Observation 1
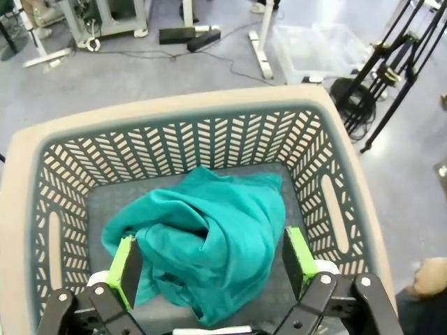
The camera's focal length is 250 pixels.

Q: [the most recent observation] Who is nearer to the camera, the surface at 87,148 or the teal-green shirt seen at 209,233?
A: teal-green shirt seen at 209,233
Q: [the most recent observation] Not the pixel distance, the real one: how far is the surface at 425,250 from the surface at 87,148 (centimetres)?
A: 177.4
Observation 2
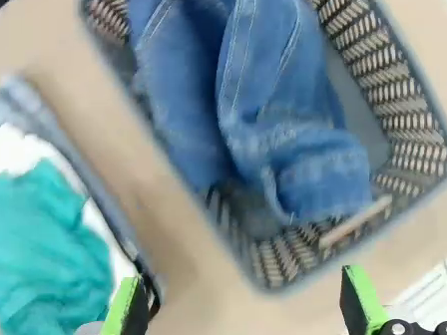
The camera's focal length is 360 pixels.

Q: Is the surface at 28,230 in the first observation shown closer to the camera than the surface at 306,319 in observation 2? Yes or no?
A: yes
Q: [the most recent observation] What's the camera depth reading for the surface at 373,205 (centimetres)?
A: 32.5
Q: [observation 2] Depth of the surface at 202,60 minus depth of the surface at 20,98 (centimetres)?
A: -10.5
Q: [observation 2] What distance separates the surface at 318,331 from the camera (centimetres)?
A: 42.4
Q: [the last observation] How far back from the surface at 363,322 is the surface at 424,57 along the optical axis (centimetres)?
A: 28.7
